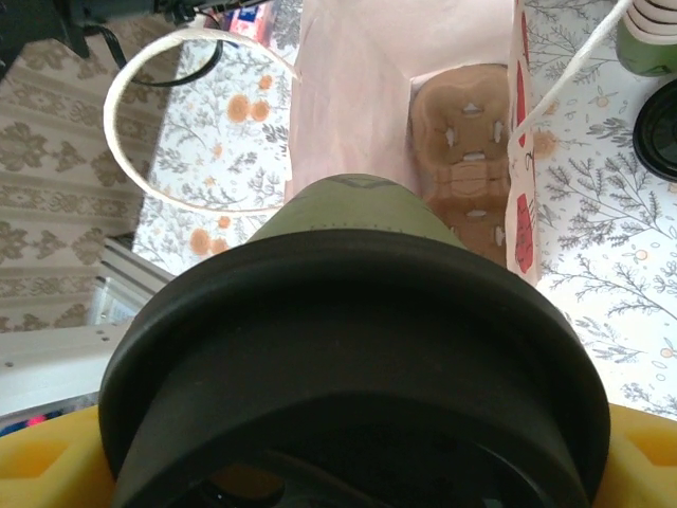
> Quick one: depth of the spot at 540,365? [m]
0.066 m
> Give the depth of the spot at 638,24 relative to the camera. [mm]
286 mm
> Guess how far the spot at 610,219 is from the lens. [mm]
387 mm
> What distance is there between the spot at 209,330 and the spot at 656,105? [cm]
43.0 cm
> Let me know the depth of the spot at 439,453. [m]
0.065 m
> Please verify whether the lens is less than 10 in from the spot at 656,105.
no
